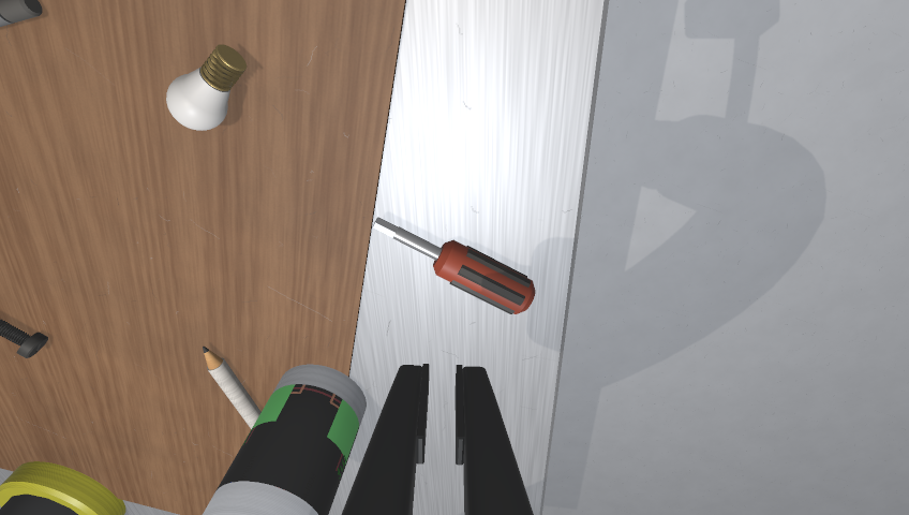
> Is the gripper going to be short of the screwdriver at (471, 270) even after moving 0.1 meters in the direction it points? Return a boolean.
false
> Would moving the gripper 0.03 meters in its pointing direction leave it still before the bottle at (295, 447)? Return a boolean.
true
> Quick check: fingertips to the bulb at (206, 90), along the approach axis, how far?
0.072 meters
> How far is the fingertip position from the pen at (232, 387)?
0.192 meters
